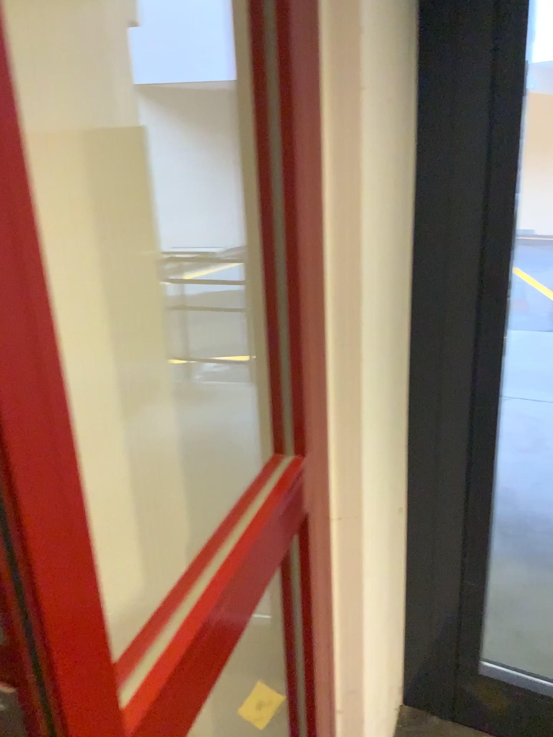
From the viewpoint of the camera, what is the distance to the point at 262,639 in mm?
1238

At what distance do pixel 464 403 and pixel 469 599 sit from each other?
53 cm

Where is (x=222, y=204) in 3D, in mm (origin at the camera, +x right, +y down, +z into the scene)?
(-86, -252, 986)

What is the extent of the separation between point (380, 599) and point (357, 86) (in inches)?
41.0

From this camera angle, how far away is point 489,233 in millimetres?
1273

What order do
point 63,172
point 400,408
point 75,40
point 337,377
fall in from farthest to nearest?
point 400,408 → point 63,172 → point 75,40 → point 337,377

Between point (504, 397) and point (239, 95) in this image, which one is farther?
point (504, 397)

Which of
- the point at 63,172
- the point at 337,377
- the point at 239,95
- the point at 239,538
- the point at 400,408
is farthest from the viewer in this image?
the point at 400,408

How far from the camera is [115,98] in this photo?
1086mm

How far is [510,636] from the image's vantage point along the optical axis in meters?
2.01

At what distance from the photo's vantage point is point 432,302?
4.50 ft

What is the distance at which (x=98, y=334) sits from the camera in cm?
126

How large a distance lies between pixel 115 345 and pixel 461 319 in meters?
0.75

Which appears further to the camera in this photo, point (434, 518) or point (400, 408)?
point (434, 518)

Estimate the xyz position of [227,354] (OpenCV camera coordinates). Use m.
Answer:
(-0.08, -0.01, 1.07)

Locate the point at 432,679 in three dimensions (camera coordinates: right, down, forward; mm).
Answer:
(434, 884, 1693)

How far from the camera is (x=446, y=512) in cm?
151

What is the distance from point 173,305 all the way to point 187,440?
26 cm

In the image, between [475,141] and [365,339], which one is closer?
[365,339]

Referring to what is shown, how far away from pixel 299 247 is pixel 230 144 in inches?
9.9

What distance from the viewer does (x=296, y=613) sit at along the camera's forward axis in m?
1.01

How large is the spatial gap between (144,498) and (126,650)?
0.80m

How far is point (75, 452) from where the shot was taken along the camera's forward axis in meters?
1.29
